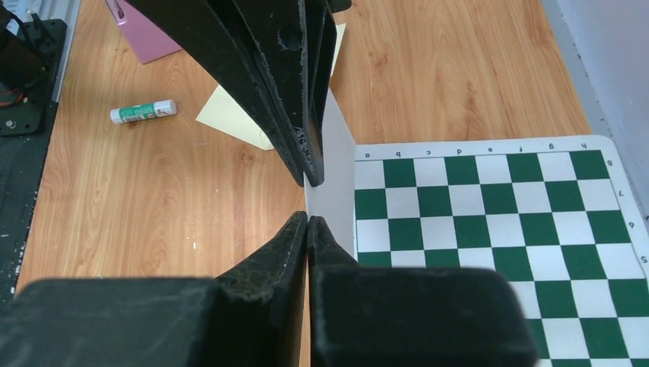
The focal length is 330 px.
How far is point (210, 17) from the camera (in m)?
0.10
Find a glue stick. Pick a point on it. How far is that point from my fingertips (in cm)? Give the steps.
Where the fingertips would meet: pixel (308, 221), depth ≈ 14.9 cm
Glue stick: pixel (161, 108), depth ≈ 43.2 cm
Forward = object depth - fingertip depth = 43.2 - 14.9 = 28.3 cm
Right of the fingertips ≈ -20.6 cm
Down from the fingertips ≈ -11.4 cm
Total distance = √(forward² + right² + down²) = √(28.3² + (-20.6)² + (-11.4)²) = 36.8 cm
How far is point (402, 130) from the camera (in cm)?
41.7
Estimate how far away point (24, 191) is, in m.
0.42
